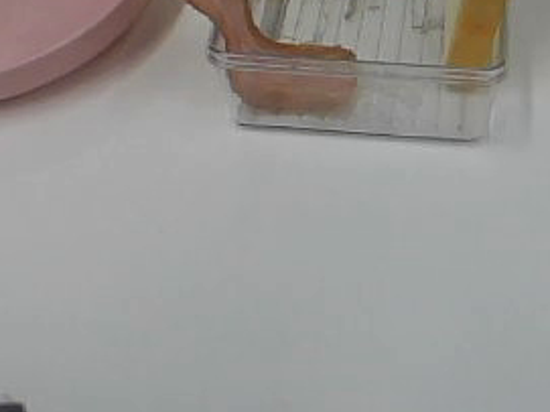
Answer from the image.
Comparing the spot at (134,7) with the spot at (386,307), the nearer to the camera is the spot at (386,307).
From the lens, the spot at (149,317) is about 0.418 meters away.
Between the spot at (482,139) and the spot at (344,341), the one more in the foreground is the spot at (344,341).
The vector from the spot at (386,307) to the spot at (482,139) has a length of 0.103 meters.
